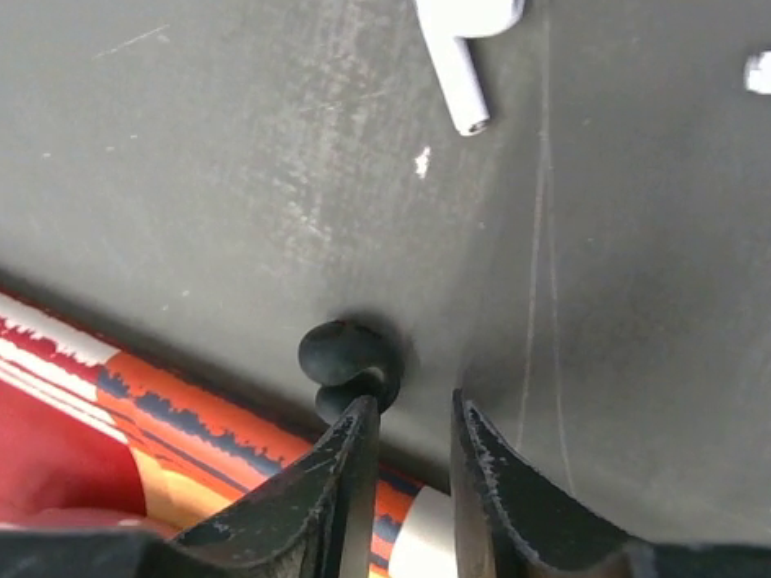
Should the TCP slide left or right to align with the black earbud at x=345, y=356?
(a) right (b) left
b
